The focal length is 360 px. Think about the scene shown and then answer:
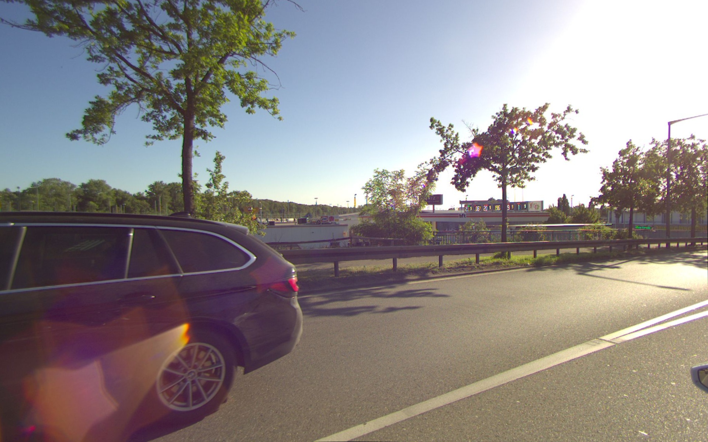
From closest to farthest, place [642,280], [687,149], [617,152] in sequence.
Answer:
[642,280], [617,152], [687,149]

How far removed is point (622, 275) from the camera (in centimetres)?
1137

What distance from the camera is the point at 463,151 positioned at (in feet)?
48.7

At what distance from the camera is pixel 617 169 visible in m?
23.3

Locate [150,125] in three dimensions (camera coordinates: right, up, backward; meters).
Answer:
(-4.41, 2.02, -7.76)

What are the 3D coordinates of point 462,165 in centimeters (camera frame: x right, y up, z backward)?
(413, 220, -1420)

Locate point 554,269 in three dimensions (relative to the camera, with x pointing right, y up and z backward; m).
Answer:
(6.59, -1.47, -12.10)

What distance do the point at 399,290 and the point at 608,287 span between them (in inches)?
214

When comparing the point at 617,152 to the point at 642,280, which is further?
the point at 617,152

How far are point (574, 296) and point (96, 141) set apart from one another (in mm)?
10740

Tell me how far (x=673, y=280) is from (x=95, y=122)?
15443 millimetres

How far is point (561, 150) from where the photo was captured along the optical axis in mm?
14757

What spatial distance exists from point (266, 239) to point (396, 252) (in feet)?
22.7

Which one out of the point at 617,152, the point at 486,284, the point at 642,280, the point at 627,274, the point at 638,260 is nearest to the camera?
the point at 486,284

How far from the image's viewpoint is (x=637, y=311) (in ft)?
21.4

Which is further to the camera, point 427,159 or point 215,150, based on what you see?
point 427,159

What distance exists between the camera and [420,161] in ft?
48.1

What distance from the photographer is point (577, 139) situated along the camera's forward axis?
13378 millimetres

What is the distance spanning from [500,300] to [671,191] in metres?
31.9

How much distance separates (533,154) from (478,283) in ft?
29.7

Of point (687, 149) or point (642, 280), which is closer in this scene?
point (642, 280)

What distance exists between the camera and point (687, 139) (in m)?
29.6

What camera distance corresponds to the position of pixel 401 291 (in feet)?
25.6
